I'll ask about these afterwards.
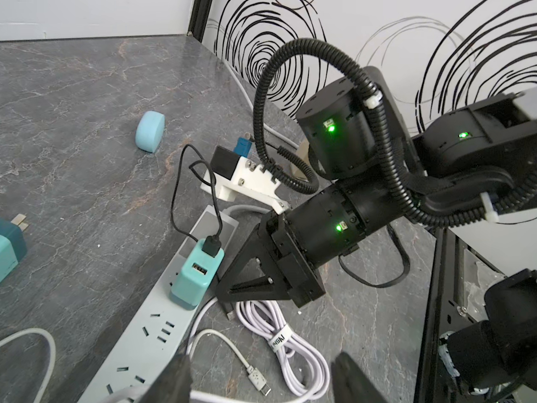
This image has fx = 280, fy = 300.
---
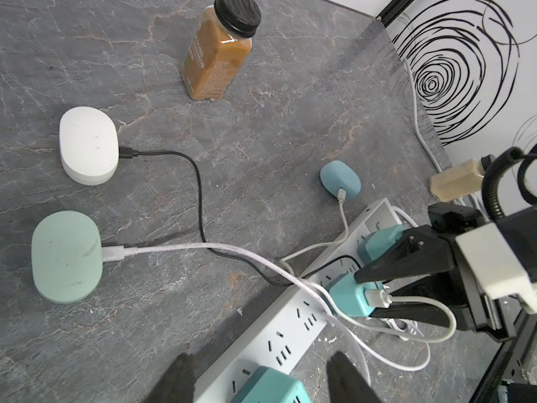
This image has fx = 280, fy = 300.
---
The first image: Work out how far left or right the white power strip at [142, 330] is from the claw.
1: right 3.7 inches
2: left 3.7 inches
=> 2: left 3.7 inches
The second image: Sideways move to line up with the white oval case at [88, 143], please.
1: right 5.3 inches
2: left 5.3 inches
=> 2: left 5.3 inches
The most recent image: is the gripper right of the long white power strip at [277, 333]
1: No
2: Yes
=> 1: No
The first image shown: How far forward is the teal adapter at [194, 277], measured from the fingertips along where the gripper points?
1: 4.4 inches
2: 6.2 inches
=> 1: 4.4 inches
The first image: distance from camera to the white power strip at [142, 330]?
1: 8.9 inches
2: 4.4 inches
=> 1: 8.9 inches
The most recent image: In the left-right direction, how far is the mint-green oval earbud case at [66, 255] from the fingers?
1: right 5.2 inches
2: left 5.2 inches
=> 2: left 5.2 inches
